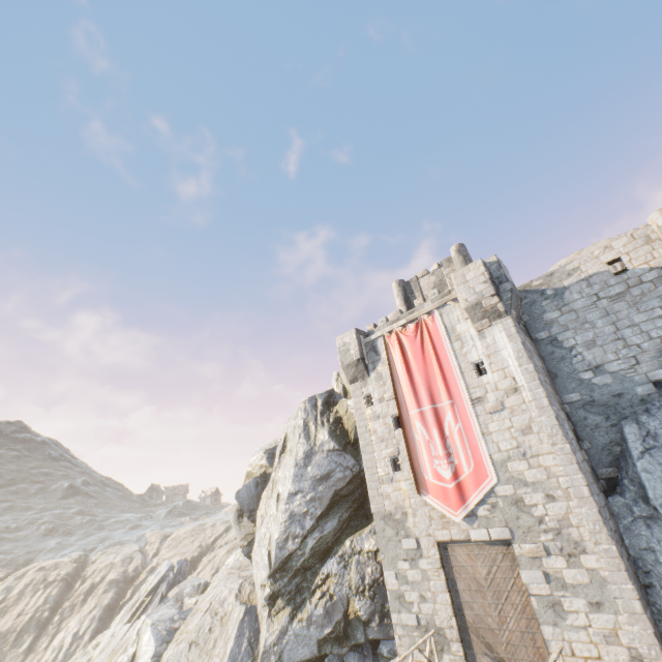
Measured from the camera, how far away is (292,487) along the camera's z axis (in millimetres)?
19750

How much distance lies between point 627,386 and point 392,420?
31.4 feet

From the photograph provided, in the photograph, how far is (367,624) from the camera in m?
15.9

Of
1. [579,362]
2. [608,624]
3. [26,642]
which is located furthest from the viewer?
[26,642]

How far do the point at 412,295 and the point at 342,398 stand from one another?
885cm

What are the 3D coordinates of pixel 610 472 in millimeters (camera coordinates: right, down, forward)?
(10811, 5455, 12789)

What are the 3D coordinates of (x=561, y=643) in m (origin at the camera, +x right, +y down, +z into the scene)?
(7.24, 9.84, 10.41)

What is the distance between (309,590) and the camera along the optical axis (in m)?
17.6

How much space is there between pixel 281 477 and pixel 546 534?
15127 millimetres

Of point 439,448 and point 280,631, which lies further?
point 280,631

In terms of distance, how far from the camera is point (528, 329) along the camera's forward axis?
16016 mm

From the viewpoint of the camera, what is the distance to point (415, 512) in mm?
14570

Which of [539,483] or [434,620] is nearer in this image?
[539,483]

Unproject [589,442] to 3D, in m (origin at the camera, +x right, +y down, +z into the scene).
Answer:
(10.48, 4.52, 13.45)

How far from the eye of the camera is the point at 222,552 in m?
44.0

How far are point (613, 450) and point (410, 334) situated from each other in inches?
360

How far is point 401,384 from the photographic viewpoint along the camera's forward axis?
53.8 feet

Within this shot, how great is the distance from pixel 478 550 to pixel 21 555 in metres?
70.9

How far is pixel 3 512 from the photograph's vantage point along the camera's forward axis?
68.1 metres

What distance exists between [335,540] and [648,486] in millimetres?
14064

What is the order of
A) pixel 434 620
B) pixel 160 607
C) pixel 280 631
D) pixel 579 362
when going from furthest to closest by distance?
pixel 160 607, pixel 280 631, pixel 579 362, pixel 434 620

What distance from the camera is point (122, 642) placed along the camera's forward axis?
1081 inches
